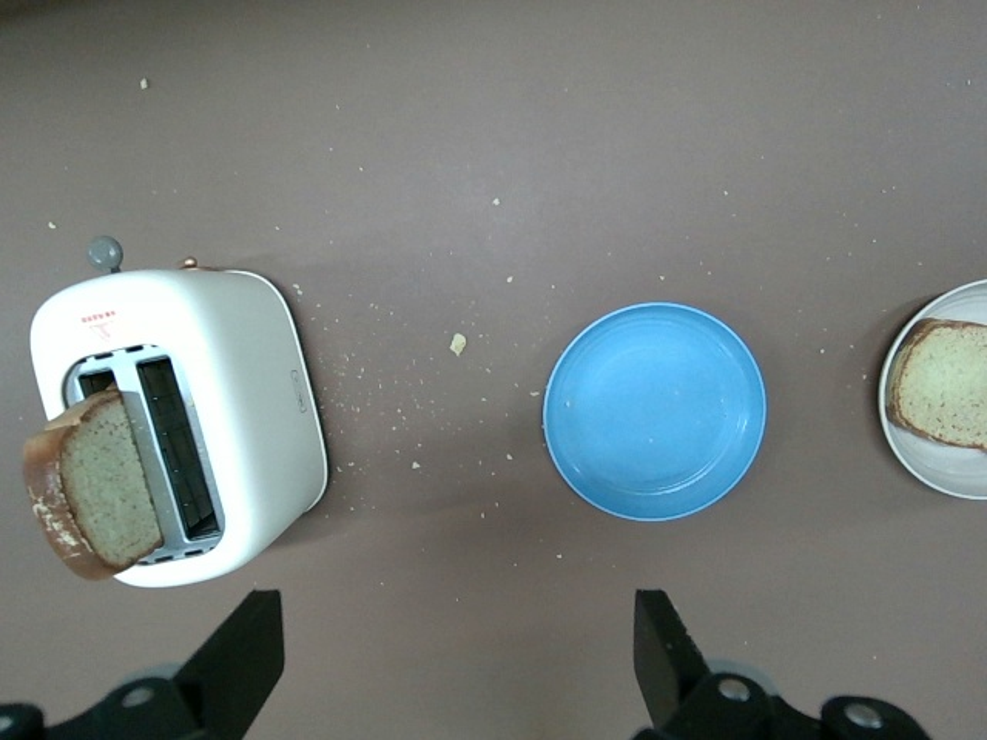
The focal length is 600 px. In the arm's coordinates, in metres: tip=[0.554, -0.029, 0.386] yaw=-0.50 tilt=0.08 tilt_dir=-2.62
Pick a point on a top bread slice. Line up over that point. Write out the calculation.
Top bread slice: pixel (84, 470)
Spot straight below the gripper: (505, 376)
Offset right in the picture ≈ -0.245 m
Offset up in the picture ≈ -0.019 m
Picture right, in the arm's axes = (cos(yaw), sin(yaw)) = (cos(-0.50), sin(-0.50)) = (0.878, -0.479)
Picture up, in the arm's axes = (-sin(yaw), cos(yaw)) = (0.479, 0.878)
Move = offset right · picture right + offset up · picture up = -0.245 · (0.878, -0.479) + (-0.019) · (0.479, 0.878) = (-0.224, 0.101) m
New position = tip + move = (0.554, -0.029) + (-0.224, 0.101) = (0.330, 0.072) m
Length of the move = √((-0.224)² + 0.101²) = 0.246 m
Lined up already (within 0.02 m)? 0.246 ≥ 0.02, so no
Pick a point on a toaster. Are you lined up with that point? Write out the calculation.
Toaster: pixel (196, 346)
Spot straight below the gripper: (505, 376)
Offset right in the picture ≈ -0.200 m
Offset up in the picture ≈ 0.049 m
Picture right, in the arm's axes = (cos(yaw), sin(yaw)) = (cos(-0.50), sin(-0.50)) = (0.878, -0.479)
Picture up, in the arm's axes = (-sin(yaw), cos(yaw)) = (0.479, 0.878)
Move = offset right · picture right + offset up · picture up = -0.200 · (0.878, -0.479) + 0.049 · (0.479, 0.878) = (-0.152, 0.139) m
New position = tip + move = (0.554, -0.029) + (-0.152, 0.139) = (0.402, 0.110) m
Length of the move = √((-0.152)² + 0.139²) = 0.206 m
Lined up (within 0.02 m)? 0.206 ≥ 0.02, so no
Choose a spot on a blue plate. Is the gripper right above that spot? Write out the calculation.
Blue plate: pixel (656, 404)
Spot straight below the gripper: (505, 376)
Offset right in the picture ≈ 0.138 m
Offset up in the picture ≈ -0.027 m
Picture right, in the arm's axes = (cos(yaw), sin(yaw)) = (cos(-0.50), sin(-0.50)) = (0.878, -0.479)
Picture up, in the arm's axes = (-sin(yaw), cos(yaw)) = (0.479, 0.878)
Move = offset right · picture right + offset up · picture up = 0.138 · (0.878, -0.479) + (-0.027) · (0.479, 0.878) = (0.108, -0.090) m
New position = tip + move = (0.554, -0.029) + (0.108, -0.090) = (0.662, -0.119) m
Length of the move = √(0.108² + (-0.090)²) = 0.141 m
Lined up (within 0.02 m)? 0.141 ≥ 0.02, so no
